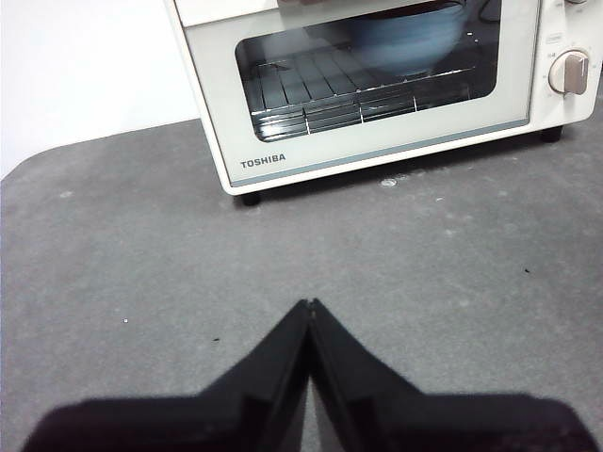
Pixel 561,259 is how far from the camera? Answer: 30.0 cm from the camera.
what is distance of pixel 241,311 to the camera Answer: The depth is 30.7 cm.
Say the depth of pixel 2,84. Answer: Somewhere near 65.9 cm.
